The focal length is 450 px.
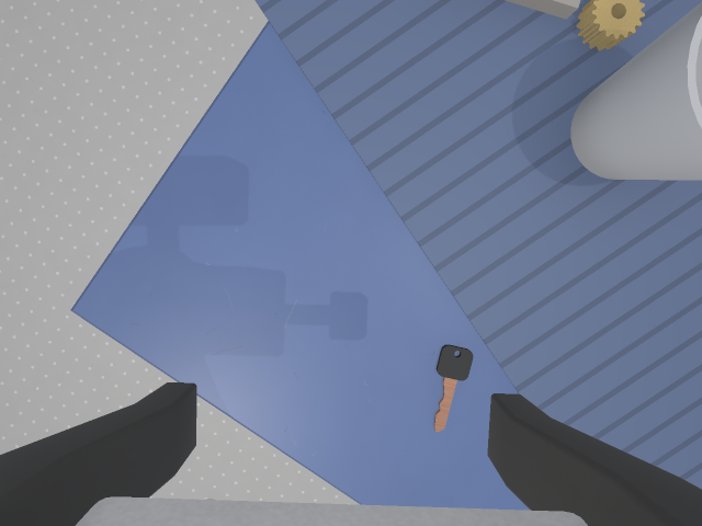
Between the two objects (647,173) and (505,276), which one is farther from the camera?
(505,276)

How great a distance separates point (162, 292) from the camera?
25.9 cm

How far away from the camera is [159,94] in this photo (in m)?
1.132

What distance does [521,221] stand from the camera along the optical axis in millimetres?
259

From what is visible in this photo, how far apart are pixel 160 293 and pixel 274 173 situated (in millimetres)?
95

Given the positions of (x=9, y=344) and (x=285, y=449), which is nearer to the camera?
(x=285, y=449)

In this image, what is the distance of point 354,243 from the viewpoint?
260 millimetres

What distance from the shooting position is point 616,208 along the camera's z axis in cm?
26.0

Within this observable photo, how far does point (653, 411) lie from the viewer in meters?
0.269

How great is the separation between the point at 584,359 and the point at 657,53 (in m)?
0.166

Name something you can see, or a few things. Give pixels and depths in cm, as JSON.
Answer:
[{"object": "key", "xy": [451, 376], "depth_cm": 26.3}, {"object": "cup", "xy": [647, 112], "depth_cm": 18.1}, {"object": "gear", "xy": [609, 22], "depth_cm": 23.7}]

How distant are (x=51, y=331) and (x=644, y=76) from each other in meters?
1.357

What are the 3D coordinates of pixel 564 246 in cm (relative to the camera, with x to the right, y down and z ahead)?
(12.3, -1.0, 26.1)

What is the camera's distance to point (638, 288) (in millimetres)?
264

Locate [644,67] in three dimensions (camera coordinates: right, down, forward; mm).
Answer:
(120, -80, 184)

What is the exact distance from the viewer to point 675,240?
26.2cm

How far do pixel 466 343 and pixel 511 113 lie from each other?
0.134 m
